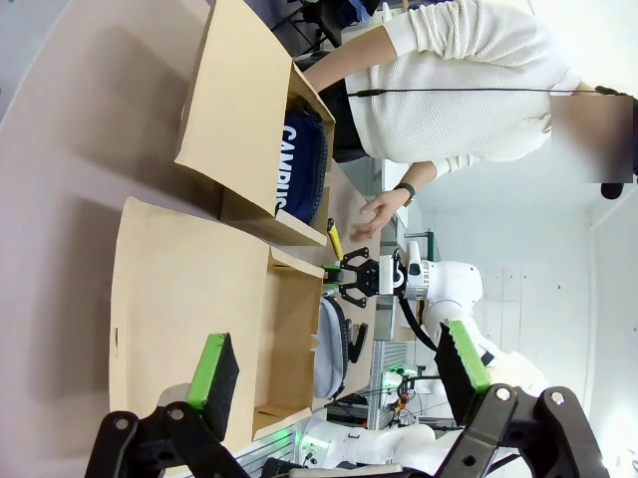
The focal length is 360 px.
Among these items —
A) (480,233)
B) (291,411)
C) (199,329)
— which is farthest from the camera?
(480,233)

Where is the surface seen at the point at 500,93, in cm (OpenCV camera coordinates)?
(42.6, -35.4, 72.2)

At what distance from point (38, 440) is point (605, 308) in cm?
364.4

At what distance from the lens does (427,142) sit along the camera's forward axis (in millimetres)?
881

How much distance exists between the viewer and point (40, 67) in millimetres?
220

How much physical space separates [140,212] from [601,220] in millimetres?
3750

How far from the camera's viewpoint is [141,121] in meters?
0.34

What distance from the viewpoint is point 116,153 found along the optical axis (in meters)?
0.31

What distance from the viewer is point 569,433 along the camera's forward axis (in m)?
0.07

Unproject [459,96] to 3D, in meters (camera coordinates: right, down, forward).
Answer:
(0.330, -0.349, 0.759)

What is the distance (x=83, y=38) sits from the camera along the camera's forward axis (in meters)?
0.26

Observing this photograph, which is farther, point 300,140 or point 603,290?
point 603,290

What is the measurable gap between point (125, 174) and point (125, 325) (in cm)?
15.9

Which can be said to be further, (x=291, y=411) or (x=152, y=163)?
(x=291, y=411)

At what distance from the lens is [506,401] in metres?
0.09

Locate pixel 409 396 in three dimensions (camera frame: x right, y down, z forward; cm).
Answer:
(59.6, 100.8, 219.5)

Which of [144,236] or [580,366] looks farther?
[580,366]

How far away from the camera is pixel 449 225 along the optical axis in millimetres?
3553

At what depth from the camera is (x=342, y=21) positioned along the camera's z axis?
187.4 centimetres

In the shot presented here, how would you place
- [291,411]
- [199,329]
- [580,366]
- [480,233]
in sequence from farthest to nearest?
[480,233] → [580,366] → [291,411] → [199,329]

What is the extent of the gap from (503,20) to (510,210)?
10.220 ft

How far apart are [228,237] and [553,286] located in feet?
11.36

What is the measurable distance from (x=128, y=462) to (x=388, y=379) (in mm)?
2208
